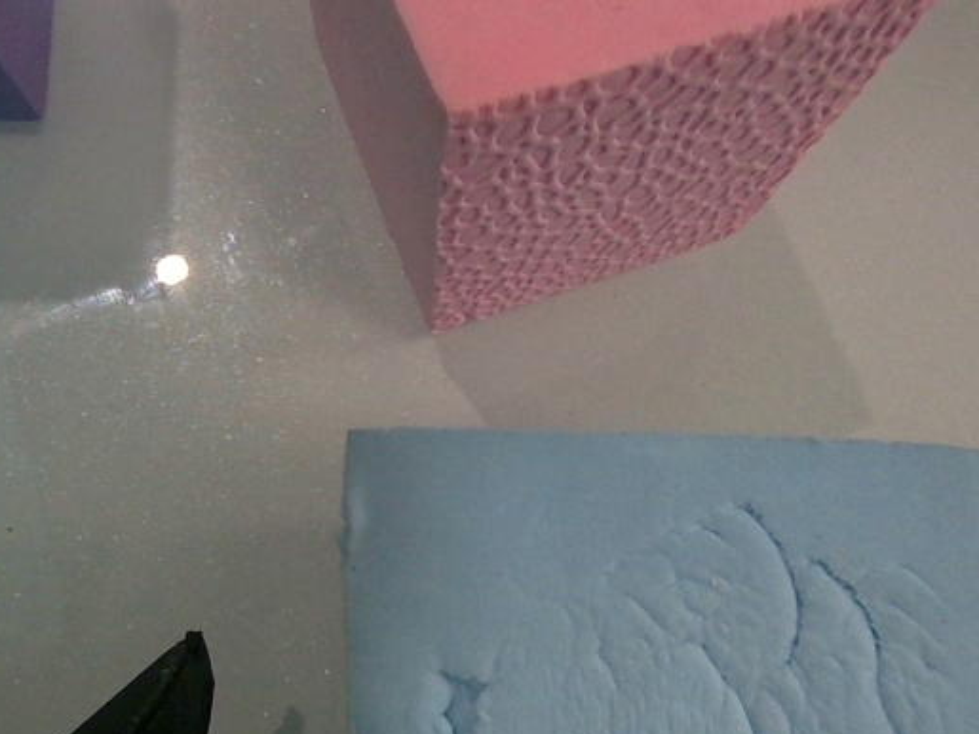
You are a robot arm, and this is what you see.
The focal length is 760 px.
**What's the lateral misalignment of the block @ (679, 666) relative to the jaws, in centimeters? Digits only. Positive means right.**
+1.2

